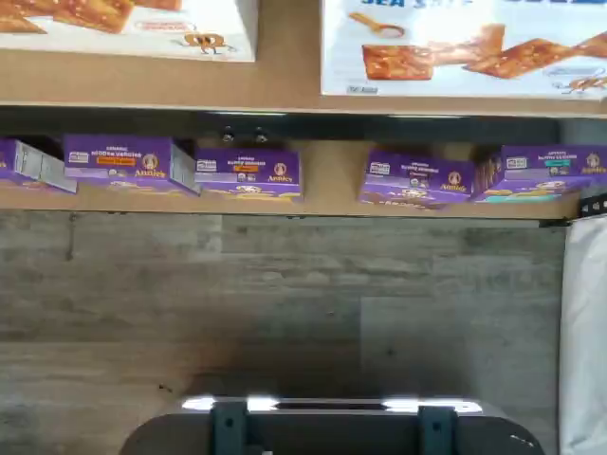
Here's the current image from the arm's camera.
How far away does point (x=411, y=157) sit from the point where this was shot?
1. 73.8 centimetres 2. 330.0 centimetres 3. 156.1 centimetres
1. 73.8 centimetres
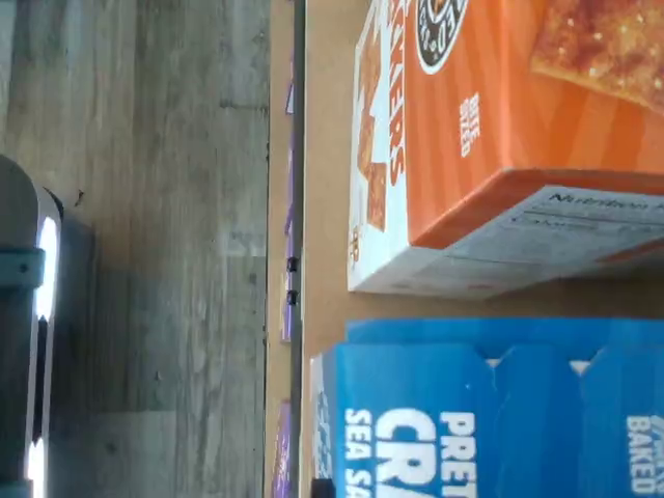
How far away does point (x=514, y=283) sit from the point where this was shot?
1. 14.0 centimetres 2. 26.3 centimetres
2. 26.3 centimetres
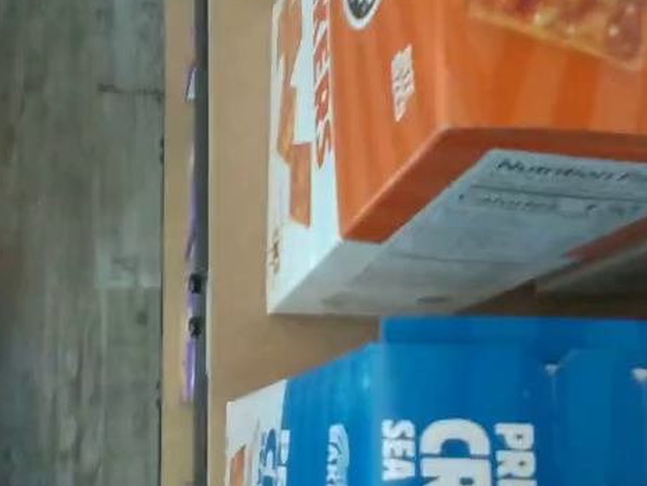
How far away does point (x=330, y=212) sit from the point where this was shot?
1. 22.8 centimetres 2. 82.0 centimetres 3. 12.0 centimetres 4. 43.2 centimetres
1. 22.8 centimetres
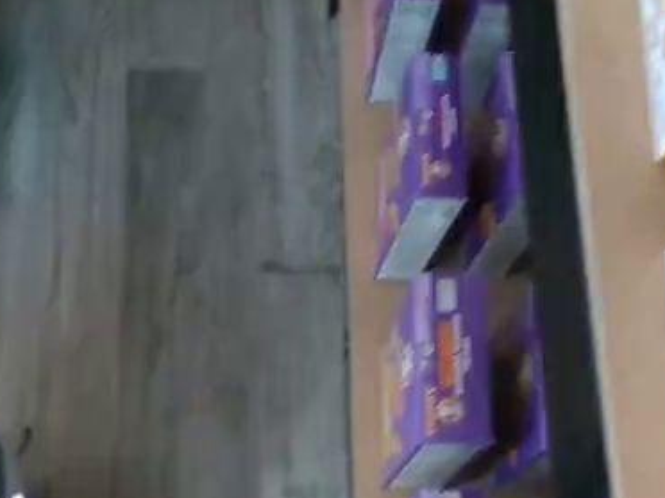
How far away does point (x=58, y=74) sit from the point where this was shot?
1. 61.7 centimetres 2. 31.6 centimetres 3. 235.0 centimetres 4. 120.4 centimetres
4. 120.4 centimetres
